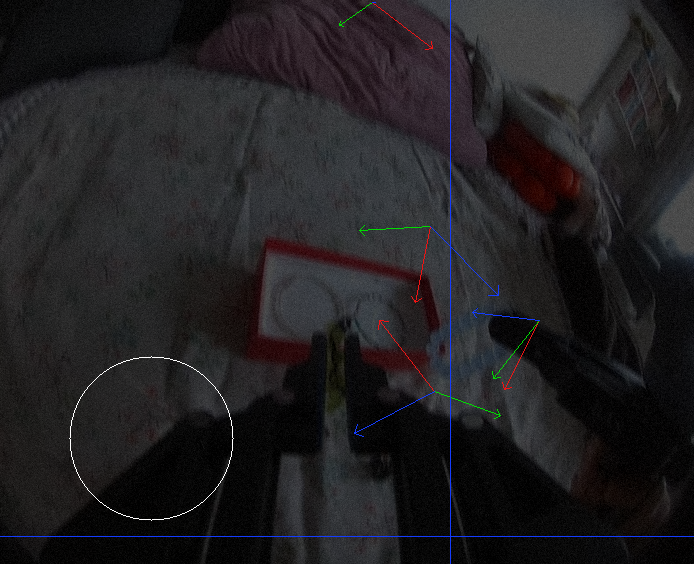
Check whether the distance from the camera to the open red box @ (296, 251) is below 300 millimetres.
Yes

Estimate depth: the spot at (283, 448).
The spot at (283, 448) sits about 66 millimetres away.

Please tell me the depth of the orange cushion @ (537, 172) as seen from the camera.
Somewhere near 723 millimetres.

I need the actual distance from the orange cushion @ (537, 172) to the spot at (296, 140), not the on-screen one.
It comes to 836 millimetres.

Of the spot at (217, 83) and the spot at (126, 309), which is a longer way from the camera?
The spot at (217, 83).

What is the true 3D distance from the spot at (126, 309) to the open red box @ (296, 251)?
They're about 166 millimetres apart.

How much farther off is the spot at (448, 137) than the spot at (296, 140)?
It's 271 millimetres farther away.

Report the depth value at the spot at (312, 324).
Depth: 227 millimetres.

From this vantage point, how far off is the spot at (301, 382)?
Estimated at 88 millimetres.

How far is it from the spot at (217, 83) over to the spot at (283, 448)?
approx 532 millimetres

